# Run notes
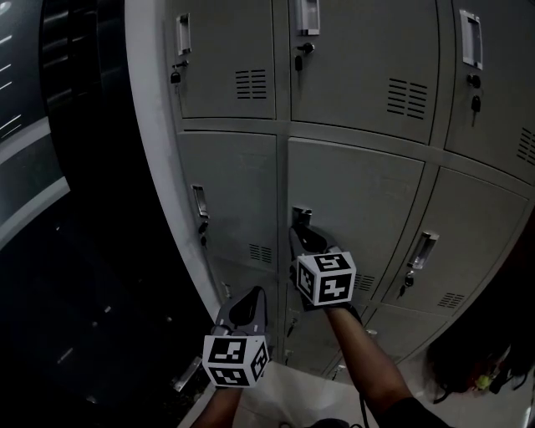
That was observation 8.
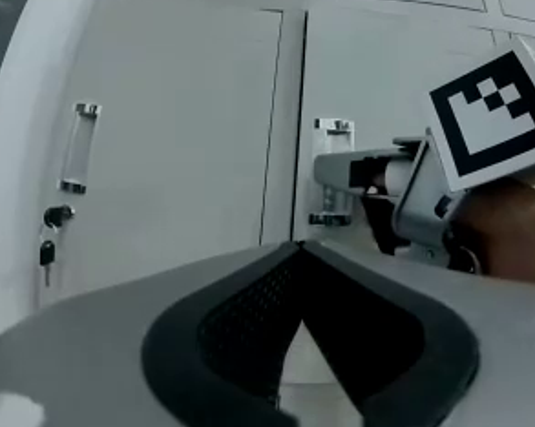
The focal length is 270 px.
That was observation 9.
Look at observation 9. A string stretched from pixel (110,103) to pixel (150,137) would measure 7.7 cm.
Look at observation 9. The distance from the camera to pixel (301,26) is 27.1 cm.
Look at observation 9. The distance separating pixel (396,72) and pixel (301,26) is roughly 12.8 cm.
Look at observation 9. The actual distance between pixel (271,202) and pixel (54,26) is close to 37.0 cm.
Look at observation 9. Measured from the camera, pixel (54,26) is 26.4 cm away.
